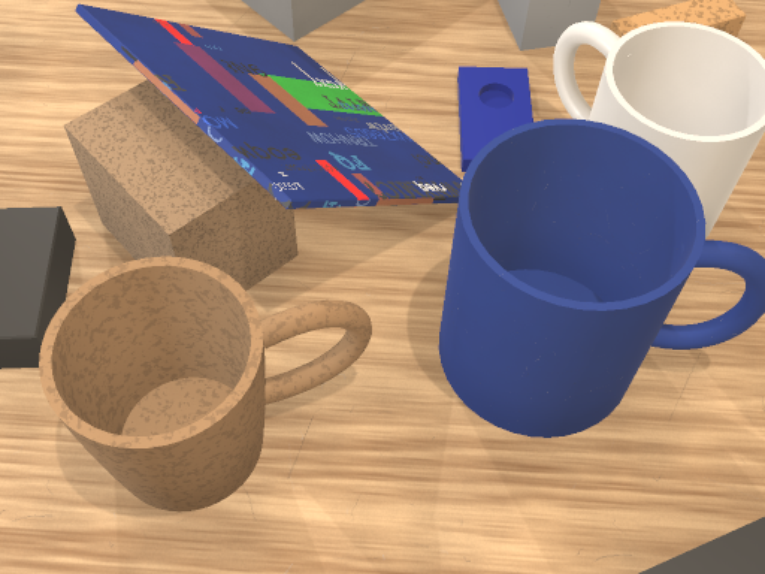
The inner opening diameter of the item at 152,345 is 6.4 cm.
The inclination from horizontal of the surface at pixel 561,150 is 90 deg.
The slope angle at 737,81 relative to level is 90 deg.
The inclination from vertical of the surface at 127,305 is 4 deg.
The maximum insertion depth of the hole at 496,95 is 0.5 cm.
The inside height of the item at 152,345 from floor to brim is 7.1 cm.
